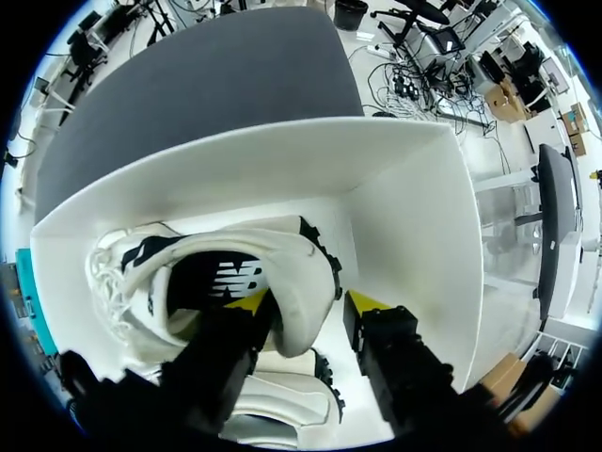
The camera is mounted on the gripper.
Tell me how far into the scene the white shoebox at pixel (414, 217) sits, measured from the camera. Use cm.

8.8 cm

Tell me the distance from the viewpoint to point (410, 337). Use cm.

6.5 cm

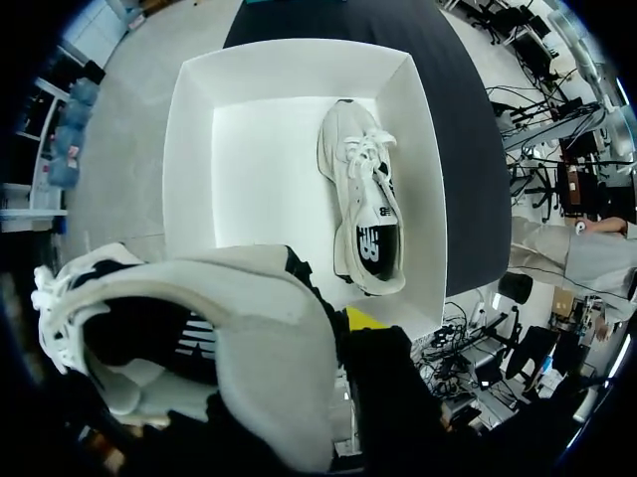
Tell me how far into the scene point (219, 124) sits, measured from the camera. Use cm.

29.4 cm

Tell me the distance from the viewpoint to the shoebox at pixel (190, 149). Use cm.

22.2 cm

